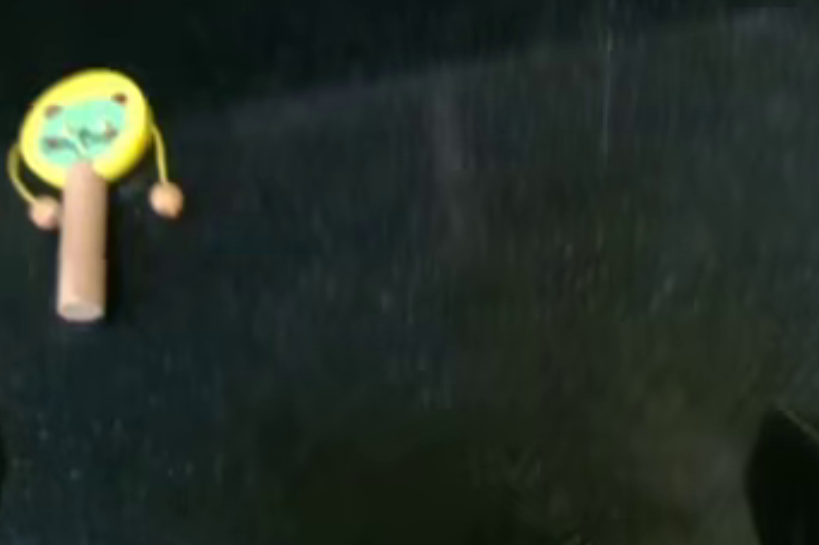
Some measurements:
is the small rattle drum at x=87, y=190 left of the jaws yes
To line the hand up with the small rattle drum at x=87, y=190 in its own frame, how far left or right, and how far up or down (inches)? 4.2 inches to the left; 2.8 inches down
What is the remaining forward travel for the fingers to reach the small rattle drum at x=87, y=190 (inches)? 6.7 inches
